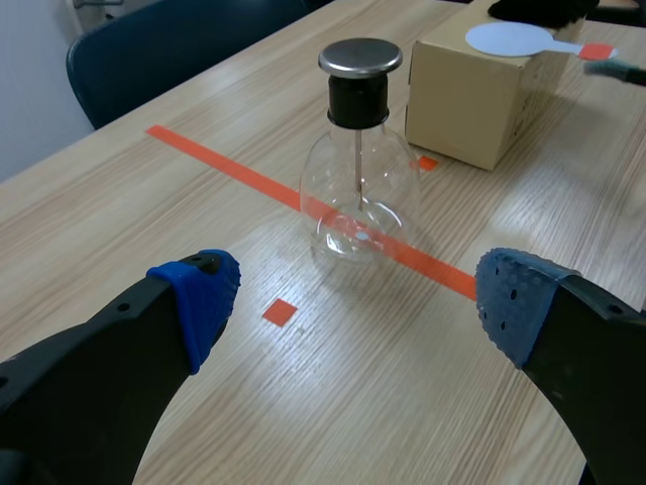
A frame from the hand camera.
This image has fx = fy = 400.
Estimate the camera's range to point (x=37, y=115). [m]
1.48 meters, roughly.
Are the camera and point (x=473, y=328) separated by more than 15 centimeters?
yes
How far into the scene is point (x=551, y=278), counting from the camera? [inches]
It's roughly 4 inches from the lens.
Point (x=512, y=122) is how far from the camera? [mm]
Around 356 millimeters.
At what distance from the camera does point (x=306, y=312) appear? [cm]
It's about 30 centimeters away.
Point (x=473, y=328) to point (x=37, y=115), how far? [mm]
roughly 1785 millimeters
